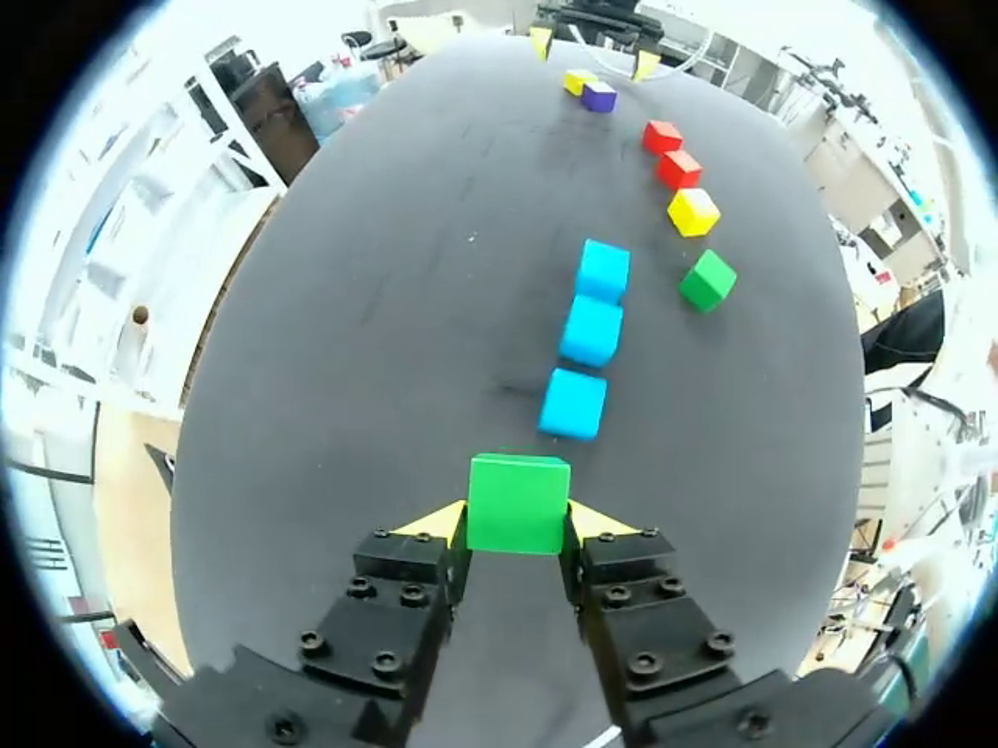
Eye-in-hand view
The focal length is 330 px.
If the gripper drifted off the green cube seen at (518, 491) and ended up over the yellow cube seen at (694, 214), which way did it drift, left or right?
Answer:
right
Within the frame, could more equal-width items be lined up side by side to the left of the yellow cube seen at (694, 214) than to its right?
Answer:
yes
